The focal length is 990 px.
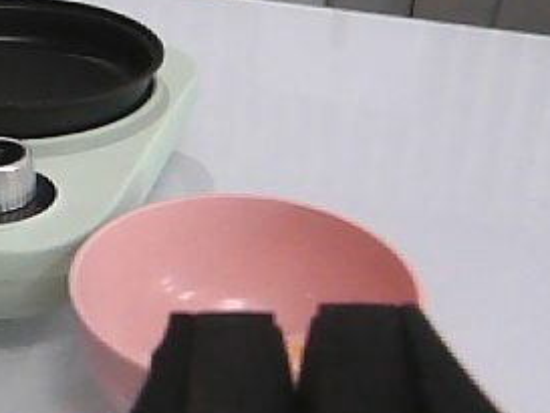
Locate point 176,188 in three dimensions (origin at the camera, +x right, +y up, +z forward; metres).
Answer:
(-0.056, 0.010, 0.560)

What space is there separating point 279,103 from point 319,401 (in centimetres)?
59.4

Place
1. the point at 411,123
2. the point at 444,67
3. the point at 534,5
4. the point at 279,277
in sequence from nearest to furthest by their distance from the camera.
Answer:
the point at 279,277 < the point at 411,123 < the point at 444,67 < the point at 534,5

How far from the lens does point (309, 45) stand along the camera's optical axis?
798mm

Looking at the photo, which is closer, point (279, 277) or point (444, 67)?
point (279, 277)

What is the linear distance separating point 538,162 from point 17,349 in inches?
14.38

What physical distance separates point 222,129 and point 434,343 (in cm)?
53.6

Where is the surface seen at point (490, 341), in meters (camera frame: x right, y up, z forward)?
(0.098, -0.061, 0.462)

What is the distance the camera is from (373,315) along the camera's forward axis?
0.113 metres

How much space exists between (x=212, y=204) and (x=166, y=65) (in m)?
0.158

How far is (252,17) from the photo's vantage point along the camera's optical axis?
85.4 cm

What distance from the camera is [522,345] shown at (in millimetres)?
461

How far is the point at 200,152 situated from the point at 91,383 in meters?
0.227

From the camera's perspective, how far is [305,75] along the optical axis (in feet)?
2.422

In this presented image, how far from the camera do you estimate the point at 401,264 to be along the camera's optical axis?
15.70 inches

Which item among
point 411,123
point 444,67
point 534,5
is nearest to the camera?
point 411,123

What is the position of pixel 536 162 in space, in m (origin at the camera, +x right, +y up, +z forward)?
(0.169, 0.029, 0.641)

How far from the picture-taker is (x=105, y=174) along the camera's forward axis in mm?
440

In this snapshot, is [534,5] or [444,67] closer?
[444,67]

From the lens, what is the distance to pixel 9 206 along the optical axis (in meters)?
0.401

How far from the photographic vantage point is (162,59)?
20.44 inches
